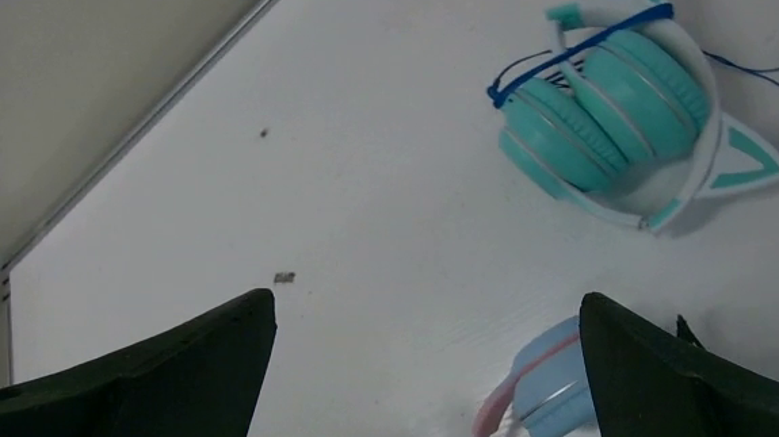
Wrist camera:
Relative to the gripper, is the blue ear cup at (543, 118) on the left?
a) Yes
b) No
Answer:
b) No
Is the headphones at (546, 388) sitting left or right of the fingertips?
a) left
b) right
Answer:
b) right
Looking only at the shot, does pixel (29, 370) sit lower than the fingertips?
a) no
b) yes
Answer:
b) yes
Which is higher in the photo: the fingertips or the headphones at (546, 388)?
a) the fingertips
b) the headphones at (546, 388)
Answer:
a) the fingertips
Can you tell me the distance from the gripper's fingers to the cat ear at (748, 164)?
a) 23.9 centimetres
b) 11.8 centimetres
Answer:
a) 23.9 centimetres
